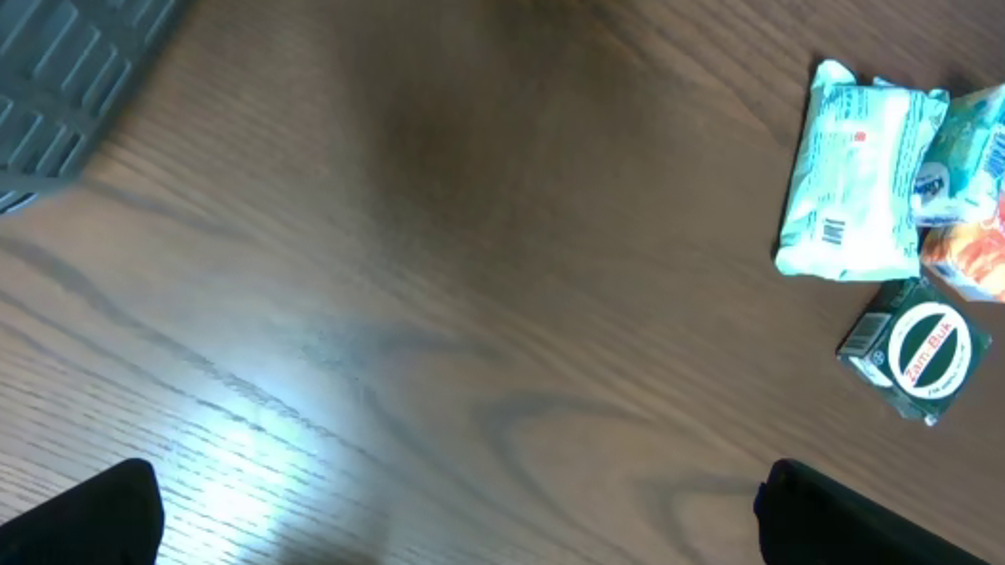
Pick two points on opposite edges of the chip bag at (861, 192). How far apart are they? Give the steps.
Actual span ≈ 11.0 cm
Edges: (844, 279), (883, 85)
Apparent span = √((883 − 844)² + (279 − 85)²) = 198 px
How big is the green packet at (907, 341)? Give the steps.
Actual span ≈ 6.9 cm
Edges: (868, 307), (961, 388)
Apparent span = √((961 − 868)² + (388 − 307)²) = 123 px
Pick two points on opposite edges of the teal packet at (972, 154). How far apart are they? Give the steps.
Actual span ≈ 8.0 cm
Edges: (942, 226), (1003, 84)
Apparent span = √((1003 − 942)² + (226 − 84)²) = 155 px
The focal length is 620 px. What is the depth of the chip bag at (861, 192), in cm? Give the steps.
Distance = focal length × actual span / apparent span = 620 × 11.0 / 198 = 34.4 cm
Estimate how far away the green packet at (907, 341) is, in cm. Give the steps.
Distance = focal length × actual span / apparent span = 620 × 6.9 / 123 = 34.8 cm
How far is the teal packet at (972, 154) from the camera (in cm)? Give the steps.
Distance = focal length × actual span / apparent span = 620 × 8.0 / 155 = 32.0 cm
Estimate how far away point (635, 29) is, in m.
0.351
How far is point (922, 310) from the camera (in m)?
0.355
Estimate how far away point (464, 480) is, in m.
0.341
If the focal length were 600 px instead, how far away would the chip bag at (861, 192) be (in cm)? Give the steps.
Distance = focal length × actual span / apparent span = 600 × 11.0 / 198 = 33.3 cm
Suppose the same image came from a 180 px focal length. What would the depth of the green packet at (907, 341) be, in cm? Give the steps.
Distance = focal length × actual span / apparent span = 180 × 6.9 / 123 = 10.1 cm
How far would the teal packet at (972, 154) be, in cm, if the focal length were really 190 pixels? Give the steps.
Distance = focal length × actual span / apparent span = 190 × 8.0 / 155 = 9.8 cm
